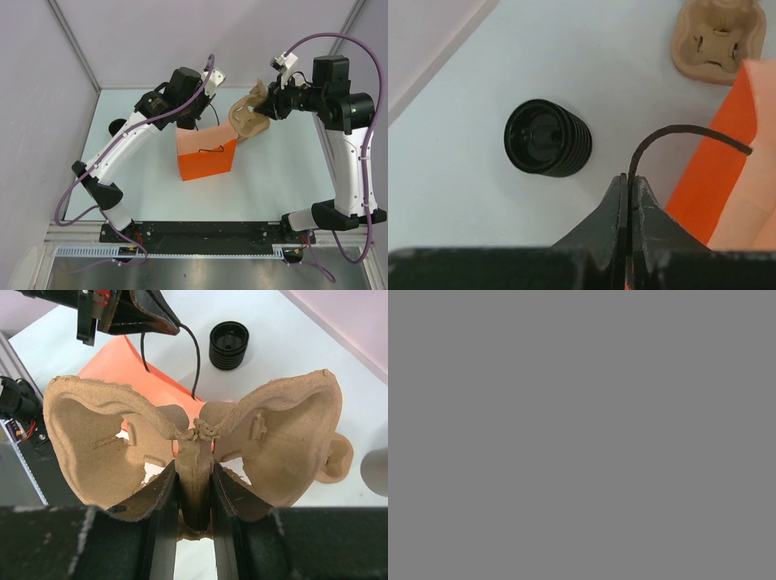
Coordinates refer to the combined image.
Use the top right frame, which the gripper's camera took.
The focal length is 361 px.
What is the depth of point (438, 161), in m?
0.556
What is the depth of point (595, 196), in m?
0.496
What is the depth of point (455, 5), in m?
0.544
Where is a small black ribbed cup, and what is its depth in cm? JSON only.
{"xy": [547, 136], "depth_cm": 44.5}
